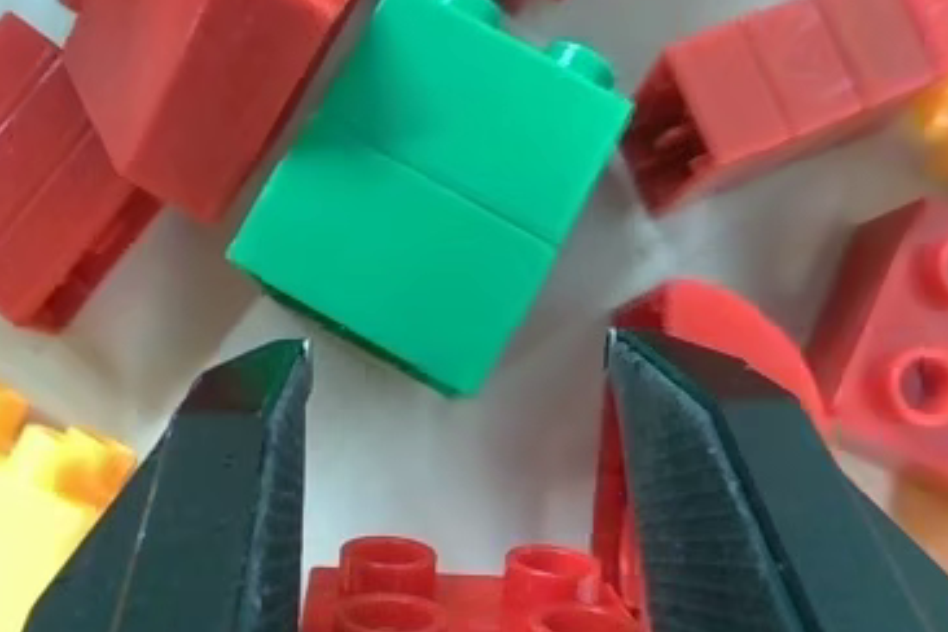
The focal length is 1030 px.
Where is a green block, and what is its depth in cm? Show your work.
Position in the image: (371, 247)
Endpoints: (266, 188), (514, 328)
Size in the image = √((514 − 266)² + (328 − 188)²) = 285 px
Physical size ≈ 3.0 cm
Distance = focal length × physical size / size in the image = 1030 × 3.0 / 285 = 10.8 cm
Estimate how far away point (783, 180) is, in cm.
13.6
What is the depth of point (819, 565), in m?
0.064
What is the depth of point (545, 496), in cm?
13.0
